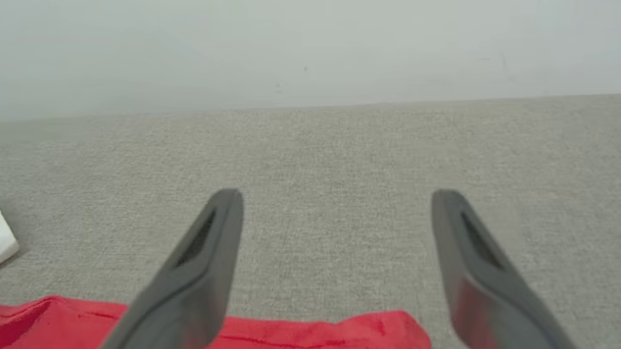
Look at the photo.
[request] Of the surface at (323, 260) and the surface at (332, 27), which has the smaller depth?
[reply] The surface at (323, 260) is the nearer one.
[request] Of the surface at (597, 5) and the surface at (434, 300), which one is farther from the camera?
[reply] The surface at (597, 5) is the farther one.
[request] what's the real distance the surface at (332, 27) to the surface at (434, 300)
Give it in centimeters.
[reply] That's roughly 38.9 cm.
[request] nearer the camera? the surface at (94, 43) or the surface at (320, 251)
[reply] The surface at (320, 251) is nearer.
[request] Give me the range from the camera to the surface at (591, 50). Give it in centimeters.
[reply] Approximately 52.9 cm.
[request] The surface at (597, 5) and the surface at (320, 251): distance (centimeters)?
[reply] Roughly 44.3 cm.
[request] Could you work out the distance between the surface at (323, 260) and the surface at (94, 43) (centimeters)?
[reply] Approximately 47.3 cm.
